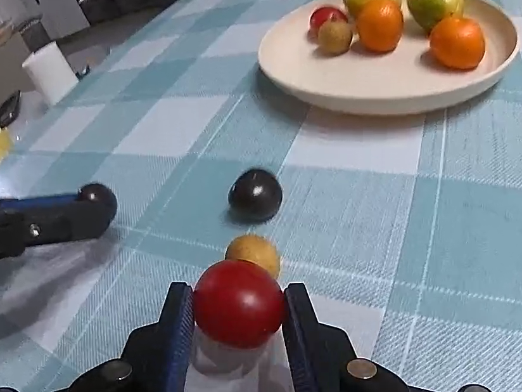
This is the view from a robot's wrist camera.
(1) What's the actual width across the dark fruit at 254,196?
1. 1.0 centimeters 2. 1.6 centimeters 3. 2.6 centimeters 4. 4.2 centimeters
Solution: 3. 2.6 centimeters
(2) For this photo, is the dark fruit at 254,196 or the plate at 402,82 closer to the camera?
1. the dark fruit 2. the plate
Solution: 1. the dark fruit
